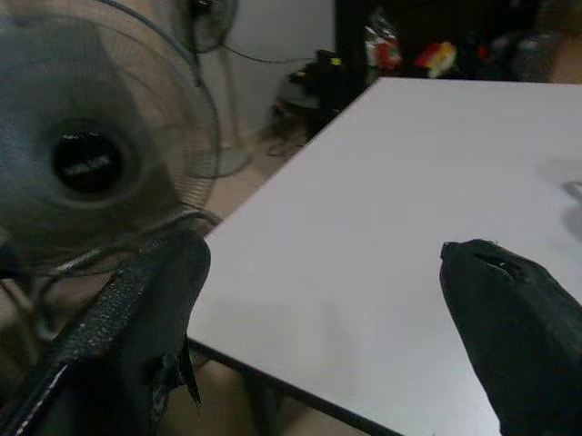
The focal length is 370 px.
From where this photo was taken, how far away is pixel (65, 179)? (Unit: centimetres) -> 53.9 centimetres
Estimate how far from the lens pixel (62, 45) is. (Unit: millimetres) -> 517 millimetres
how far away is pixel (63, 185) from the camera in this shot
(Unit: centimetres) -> 54.3 centimetres
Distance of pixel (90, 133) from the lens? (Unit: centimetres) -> 54.1 centimetres
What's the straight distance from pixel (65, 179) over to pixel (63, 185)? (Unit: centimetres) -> 1.1 centimetres
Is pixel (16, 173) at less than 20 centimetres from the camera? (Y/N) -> N
